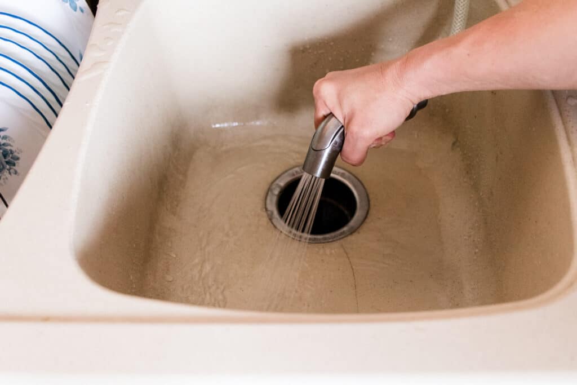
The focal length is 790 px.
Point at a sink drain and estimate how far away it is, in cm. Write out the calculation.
Pixel: (331, 205)
Endpoints: (265, 202), (367, 208)
Apparent size = √((367 - 265)² + (208 - 202)²) = 102 px
Real size ≈ 11.4 cm
Distance from the camera = focal length · real size / apparent size = 790 · 11.4 / 102 = 88.3 cm
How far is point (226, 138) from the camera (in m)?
0.93
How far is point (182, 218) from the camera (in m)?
0.83
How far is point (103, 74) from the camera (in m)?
0.71
